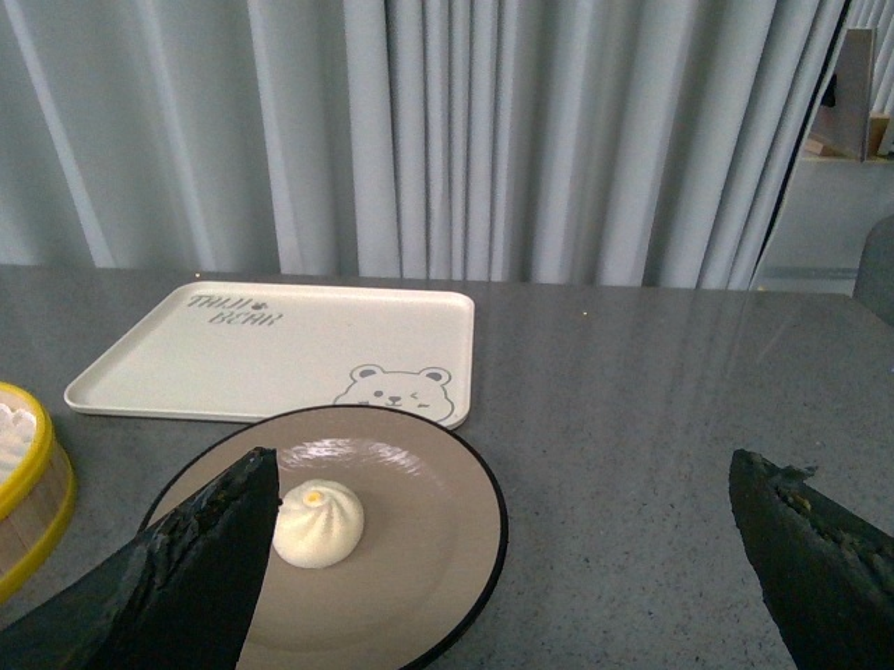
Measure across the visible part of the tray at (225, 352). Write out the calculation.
Physical size ≈ 37.1 cm
Edges: (113, 347), (471, 361)
Apparent size = √((471 - 113)² + (361 - 347)²) = 358 px
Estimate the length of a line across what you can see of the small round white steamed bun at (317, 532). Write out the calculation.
Physical size ≈ 5.3 cm
Edges: (311, 567), (328, 480)
Apparent size = √((328 - 311)² + (567 - 480)²) = 89 px
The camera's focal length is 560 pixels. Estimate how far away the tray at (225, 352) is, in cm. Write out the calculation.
Distance from the camera = focal length · physical size / apparent size = 560 · 37.1 / 358 = 58.0 cm
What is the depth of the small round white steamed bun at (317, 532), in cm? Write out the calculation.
Distance from the camera = focal length · physical size / apparent size = 560 · 5.3 / 89 = 33.3 cm
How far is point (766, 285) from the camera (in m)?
0.762
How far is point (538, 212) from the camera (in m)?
0.719
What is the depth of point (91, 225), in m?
0.733
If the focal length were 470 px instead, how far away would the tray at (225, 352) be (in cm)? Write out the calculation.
Distance from the camera = focal length · physical size / apparent size = 470 · 37.1 / 358 = 48.7 cm
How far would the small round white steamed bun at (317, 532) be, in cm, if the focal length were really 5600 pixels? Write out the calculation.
Distance from the camera = focal length · physical size / apparent size = 5600 · 5.3 / 89 = 333.5 cm
